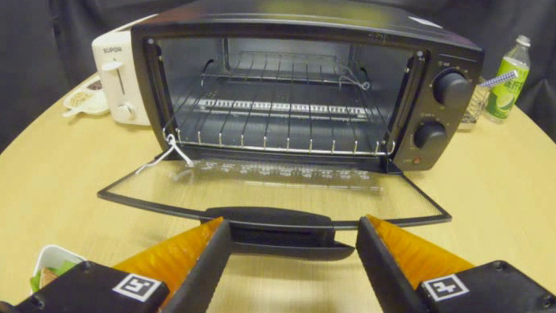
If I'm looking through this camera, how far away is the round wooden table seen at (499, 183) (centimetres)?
I'd estimate 26.7 cm.
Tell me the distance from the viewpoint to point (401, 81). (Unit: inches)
Maybe 8.4 in.
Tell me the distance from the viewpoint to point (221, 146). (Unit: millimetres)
Maybe 299 mm.
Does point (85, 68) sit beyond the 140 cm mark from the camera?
No.
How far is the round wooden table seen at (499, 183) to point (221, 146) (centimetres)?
It comes to 38.8 cm.
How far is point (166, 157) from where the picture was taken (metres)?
0.302 m from the camera.
